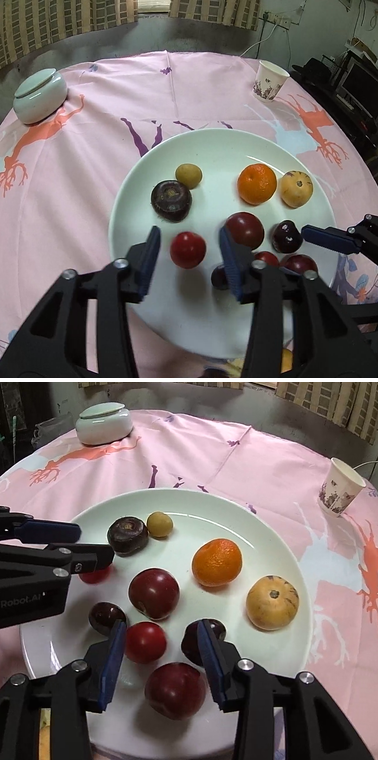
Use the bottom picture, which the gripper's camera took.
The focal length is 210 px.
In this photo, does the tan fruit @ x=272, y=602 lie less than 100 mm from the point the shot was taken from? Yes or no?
no
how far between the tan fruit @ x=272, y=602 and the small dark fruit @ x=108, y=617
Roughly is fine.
approximately 127 mm
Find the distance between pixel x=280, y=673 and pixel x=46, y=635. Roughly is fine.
approximately 196 mm
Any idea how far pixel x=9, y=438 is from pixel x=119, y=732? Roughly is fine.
approximately 1923 mm
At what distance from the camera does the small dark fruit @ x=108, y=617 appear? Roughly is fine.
approximately 146 mm
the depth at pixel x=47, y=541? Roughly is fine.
approximately 135 mm
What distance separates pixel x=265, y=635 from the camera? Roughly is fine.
approximately 171 mm
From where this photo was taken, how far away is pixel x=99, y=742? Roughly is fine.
approximately 92 mm
